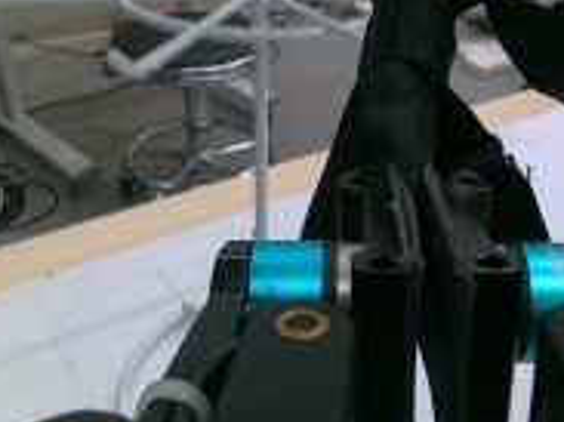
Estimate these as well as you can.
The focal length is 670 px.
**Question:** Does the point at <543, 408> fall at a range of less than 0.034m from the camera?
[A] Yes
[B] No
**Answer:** B

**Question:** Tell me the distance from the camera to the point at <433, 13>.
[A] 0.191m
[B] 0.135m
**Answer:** B

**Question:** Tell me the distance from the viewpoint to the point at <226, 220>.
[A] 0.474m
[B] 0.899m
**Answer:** A

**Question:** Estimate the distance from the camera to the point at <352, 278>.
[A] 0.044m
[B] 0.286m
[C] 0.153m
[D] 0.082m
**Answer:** D

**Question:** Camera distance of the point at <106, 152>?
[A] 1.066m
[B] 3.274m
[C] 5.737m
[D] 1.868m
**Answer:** D

